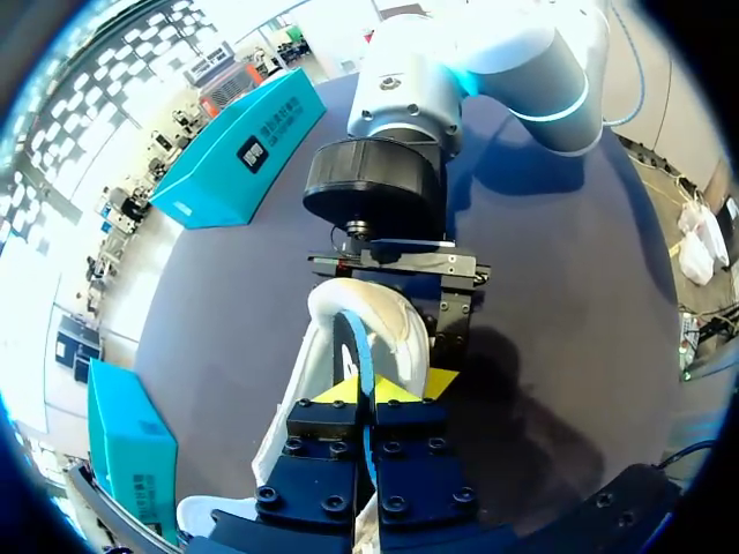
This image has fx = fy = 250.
Prompt: At what distance from the camera does the surface at <536, 352> appear?
Response: Approximately 16.5 cm.

Prompt: the white shoe at <388, 319> or the surface at <218, 155> nearer to camera
Response: The white shoe at <388, 319>.

Prompt: Which one is deeper in the image, the surface at <189, 195> or the surface at <207, 249>?
Response: The surface at <207, 249>.

